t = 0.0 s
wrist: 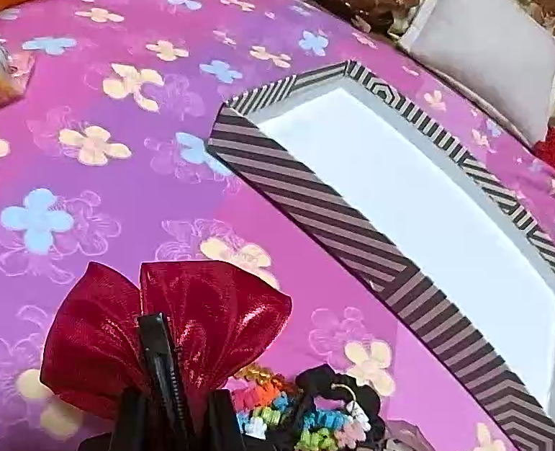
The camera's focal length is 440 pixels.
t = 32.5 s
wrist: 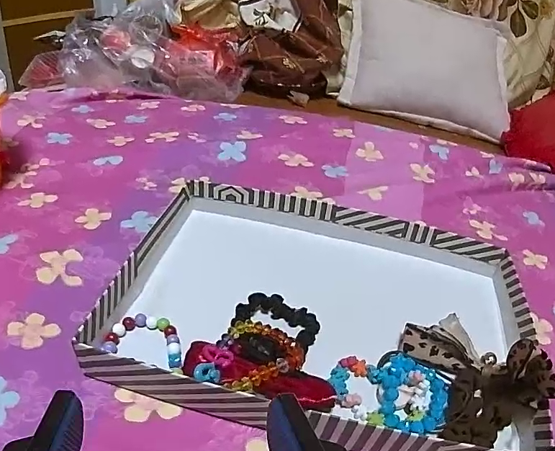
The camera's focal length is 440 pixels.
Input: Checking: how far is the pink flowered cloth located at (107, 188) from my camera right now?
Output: 487 mm
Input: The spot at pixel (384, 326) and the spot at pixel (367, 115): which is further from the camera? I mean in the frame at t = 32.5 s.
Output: the spot at pixel (367, 115)
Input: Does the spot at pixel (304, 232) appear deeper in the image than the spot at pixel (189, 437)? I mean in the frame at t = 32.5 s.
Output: yes
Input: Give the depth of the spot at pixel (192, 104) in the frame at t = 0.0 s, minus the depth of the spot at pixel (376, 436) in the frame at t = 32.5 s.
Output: 86 mm
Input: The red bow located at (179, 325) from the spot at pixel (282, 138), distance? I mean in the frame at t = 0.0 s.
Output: 234 mm
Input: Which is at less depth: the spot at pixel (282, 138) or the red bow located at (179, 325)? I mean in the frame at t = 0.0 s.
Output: the red bow located at (179, 325)
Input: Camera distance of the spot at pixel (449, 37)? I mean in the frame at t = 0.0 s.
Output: 855 mm
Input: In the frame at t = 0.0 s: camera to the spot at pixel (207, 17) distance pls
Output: 461 mm
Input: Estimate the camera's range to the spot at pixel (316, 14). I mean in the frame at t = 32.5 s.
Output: 920 mm
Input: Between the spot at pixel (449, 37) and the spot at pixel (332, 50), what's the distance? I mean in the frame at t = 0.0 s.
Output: 475 mm
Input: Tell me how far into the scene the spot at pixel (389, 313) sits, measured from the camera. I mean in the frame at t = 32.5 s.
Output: 357 mm
